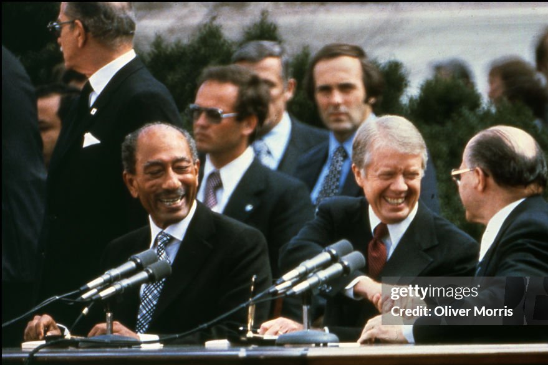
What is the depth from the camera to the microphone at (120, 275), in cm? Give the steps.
Opposite edges: (78, 297), (156, 252)
Actual size across the view ≈ 30.8 cm
Apparent size = sqrt((156 - 78)^2 + (297 - 252)^2) = 90 px
Focal length ≈ 2360 px
Distance from the camera = focal length * actual size / apparent size = 2360 * 30.8 / 90 = 807.6 cm
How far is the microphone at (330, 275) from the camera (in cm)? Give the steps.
Opposite edges: (288, 294), (364, 256)
Actual size across the view ≈ 27.3 cm
Apparent size = sqrt((364 - 288)^2 + (294 - 256)^2) = 85 px
Distance from the camera = focal length * actual size / apparent size = 2360 * 27.3 / 85 = 758.0 cm
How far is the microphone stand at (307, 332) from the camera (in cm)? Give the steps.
Opposite edges: (275, 340), (339, 340)
Actual size across the view ≈ 20.6 cm
Apparent size = 339 - 275 = 64 px
Distance from the camera = focal length * actual size / apparent size = 2360 * 20.6 / 64 = 759.6 cm
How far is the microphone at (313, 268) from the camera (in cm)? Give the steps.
Opposite edges: (275, 289), (350, 242)
Actual size across the view ≈ 28.2 cm
Apparent size = sqrt((350 - 275)^2 + (289 - 242)^2) = 89 px
Distance from the camera = focal length * actual size / apparent size = 2360 * 28.2 / 89 = 747.8 cm
